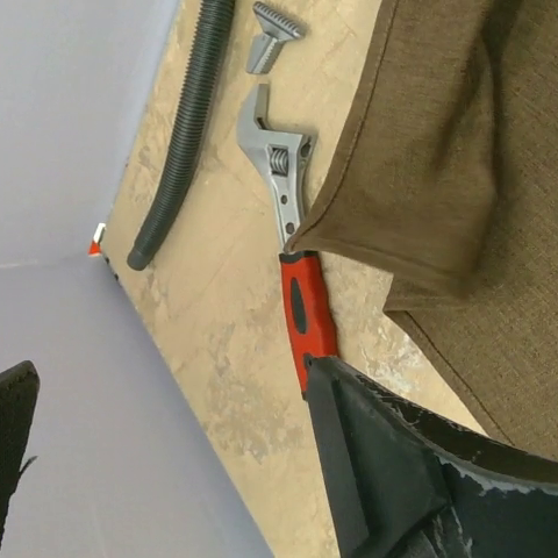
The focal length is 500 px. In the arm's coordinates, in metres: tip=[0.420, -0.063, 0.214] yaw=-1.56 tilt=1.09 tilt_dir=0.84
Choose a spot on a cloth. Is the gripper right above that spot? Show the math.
Cloth: pixel (505, 192)
Spot straight below the gripper: (491, 293)
Gap right in the image ~ 0.002 m
Gap up in the image ~ 0.051 m
Image right, in the arm's axes = (cos(yaw), sin(yaw)) = (cos(-1.56), sin(-1.56)) = (0.011, -1.000)
Image up, in the arm's axes = (-sin(yaw), cos(yaw)) = (1.000, 0.011)
Move = gap right * image right + gap up * image up = 0.002 * (0.011, -1.000) + 0.051 * (1.000, 0.011) = (0.051, -0.001) m
New position = tip + move = (0.420, -0.063) + (0.051, -0.001) = (0.471, -0.064) m
Distance to move = sqrt(0.051**2 + (-0.001)**2) = 0.051 m
Lined up (within 0.02 m)? 0.051 >= 0.02, so no
